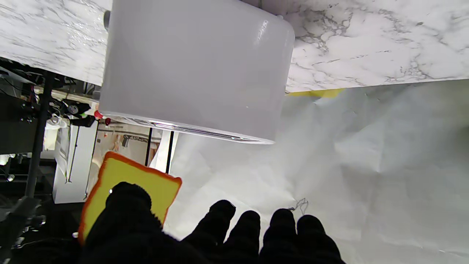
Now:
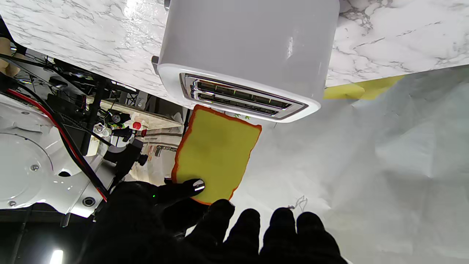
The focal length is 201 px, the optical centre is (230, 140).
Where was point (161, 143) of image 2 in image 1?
[127, 132]
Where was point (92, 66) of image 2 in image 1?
[34, 62]
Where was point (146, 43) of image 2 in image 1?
[94, 45]
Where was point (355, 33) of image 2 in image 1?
[313, 53]
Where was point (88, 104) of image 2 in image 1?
[37, 94]
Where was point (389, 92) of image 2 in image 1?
[348, 90]
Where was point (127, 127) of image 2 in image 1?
[88, 116]
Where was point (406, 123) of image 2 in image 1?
[361, 121]
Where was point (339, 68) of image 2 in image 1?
[300, 79]
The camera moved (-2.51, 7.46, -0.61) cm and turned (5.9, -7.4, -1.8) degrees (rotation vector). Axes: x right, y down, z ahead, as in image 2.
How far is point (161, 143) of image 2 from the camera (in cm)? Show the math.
Same point in image 1: (127, 132)
Lens distortion: small
Corrected for the turn = (127, 132) rotated by (-5.9, 7.4, 1.8) degrees = (158, 150)
Shift in y = 150 − 143 = 7 px, too small to triangulate
Depth by eye ≈ 203.1 cm
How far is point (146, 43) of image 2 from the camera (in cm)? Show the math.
Same point in image 1: (94, 45)
Lens distortion: small
Corrected for the turn = (94, 45) rotated by (-5.9, 7.4, 1.8) degrees = (136, 72)
Shift in y = 72 − 43 = 29 px
Pixels from centre = 72 − 140 = -68 px
Depth = (focal length × move down − pixels from centre × move ahead) / shift = (201 × 7.46 − (-68) × (-0.61)) / 29 = (1499.46 − 41.48) / 29 = 1457.98 / 29 = 50.3 cm
